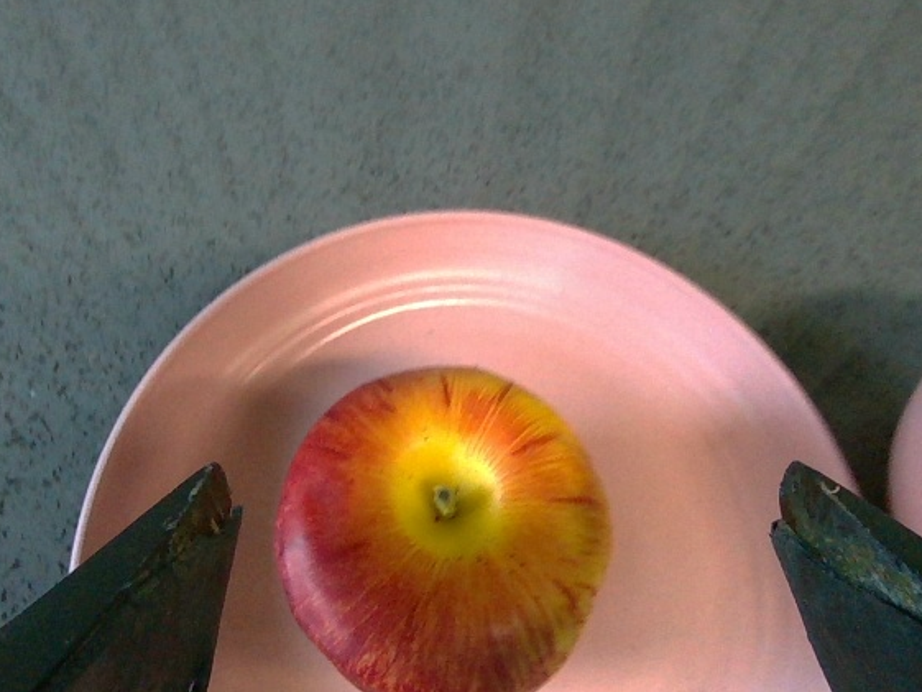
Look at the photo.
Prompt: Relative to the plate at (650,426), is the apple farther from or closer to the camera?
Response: closer

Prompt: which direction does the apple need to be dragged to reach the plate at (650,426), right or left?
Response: right

